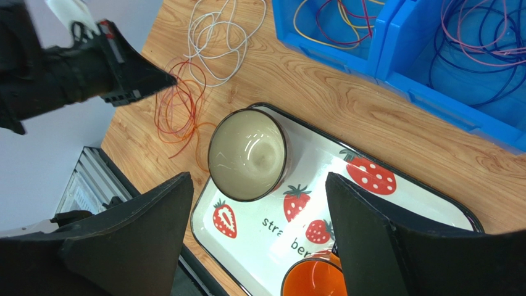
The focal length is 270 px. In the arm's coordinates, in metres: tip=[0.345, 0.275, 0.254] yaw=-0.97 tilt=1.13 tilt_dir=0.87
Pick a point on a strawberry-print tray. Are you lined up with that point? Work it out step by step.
Strawberry-print tray: at (260, 234)
Spot straight below the gripper: (351, 186)
Offset right in the image: about -0.142 m
Offset up in the image: about -0.071 m
Image right, in the arm's axes = (cos(yaw), sin(yaw)) = (cos(-0.97), sin(-0.97)) = (0.565, -0.825)
Image up, in the arm's axes = (-sin(yaw), cos(yaw)) = (0.825, 0.565)
Move = offset right * image right + offset up * image up = -0.142 * (0.565, -0.825) + (-0.071) * (0.825, 0.565) = (-0.139, 0.077) m
Goal = tip + move = (0.345, 0.275) + (-0.139, 0.077) = (0.206, 0.352) m
Length of the move = sqrt((-0.139)^2 + 0.077^2) = 0.159 m
Lined up (within 0.02 m)? 0.159 >= 0.02, so no
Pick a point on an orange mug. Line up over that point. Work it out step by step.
Orange mug: at (313, 279)
Spot straight below the gripper: (351, 186)
Offset right in the image: about -0.055 m
Offset up in the image: about -0.121 m
Image right, in the arm's axes = (cos(yaw), sin(yaw)) = (cos(-0.97), sin(-0.97)) = (0.565, -0.825)
Image up, in the arm's axes = (-sin(yaw), cos(yaw)) = (0.825, 0.565)
Move = offset right * image right + offset up * image up = -0.055 * (0.565, -0.825) + (-0.121) * (0.825, 0.565) = (-0.131, -0.023) m
Goal = tip + move = (0.345, 0.275) + (-0.131, -0.023) = (0.214, 0.252) m
Length of the move = sqrt((-0.131)^2 + (-0.023)^2) = 0.133 m
Lined up already (within 0.02 m)? 0.133 >= 0.02, so no
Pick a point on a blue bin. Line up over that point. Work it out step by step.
Blue bin: at (494, 120)
Spot straight below the gripper: (351, 186)
Offset right in the image: about 0.144 m
Offset up in the image: about 0.056 m
Image right, in the arm's axes = (cos(yaw), sin(yaw)) = (cos(-0.97), sin(-0.97)) = (0.565, -0.825)
Image up, in the arm's axes = (-sin(yaw), cos(yaw)) = (0.825, 0.565)
Move = offset right * image right + offset up * image up = 0.144 * (0.565, -0.825) + 0.056 * (0.825, 0.565) = (0.128, -0.087) m
Goal = tip + move = (0.345, 0.275) + (0.128, -0.087) = (0.473, 0.188) m
Length of the move = sqrt(0.128^2 + (-0.087)^2) = 0.155 m
Lined up already (within 0.02 m)? 0.155 >= 0.02, so no
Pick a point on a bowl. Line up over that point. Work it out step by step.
Bowl: at (249, 149)
Spot straight below the gripper: (351, 186)
Offset right in the image: about -0.149 m
Offset up in the image: about 0.061 m
Image right, in the arm's axes = (cos(yaw), sin(yaw)) = (cos(-0.97), sin(-0.97)) = (0.565, -0.825)
Image up, in the arm's axes = (-sin(yaw), cos(yaw)) = (0.825, 0.565)
Move = offset right * image right + offset up * image up = -0.149 * (0.565, -0.825) + 0.061 * (0.825, 0.565) = (-0.034, 0.157) m
Goal = tip + move = (0.345, 0.275) + (-0.034, 0.157) = (0.311, 0.432) m
Length of the move = sqrt((-0.034)^2 + 0.157^2) = 0.161 m
Lined up already (within 0.02 m)? 0.161 >= 0.02, so no
